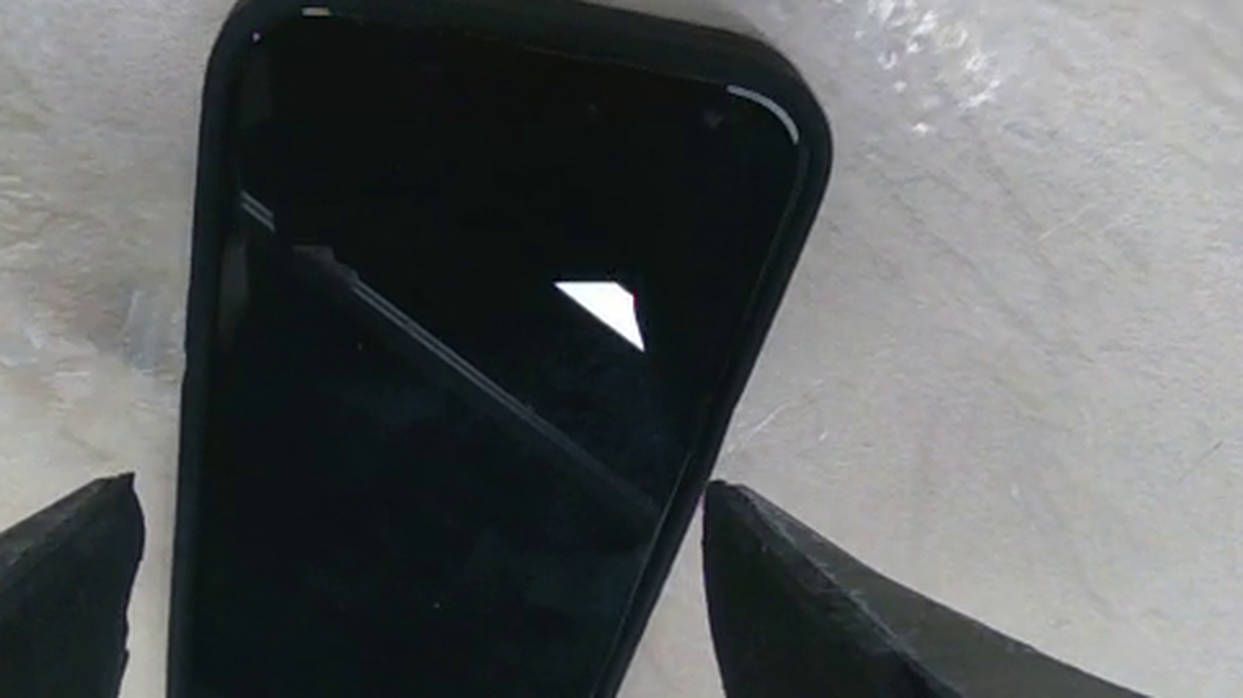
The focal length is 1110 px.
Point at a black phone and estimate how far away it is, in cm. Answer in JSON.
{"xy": [512, 169], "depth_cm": 13.5}
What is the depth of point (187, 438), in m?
0.158
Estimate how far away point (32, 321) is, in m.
0.159
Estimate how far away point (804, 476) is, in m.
0.178
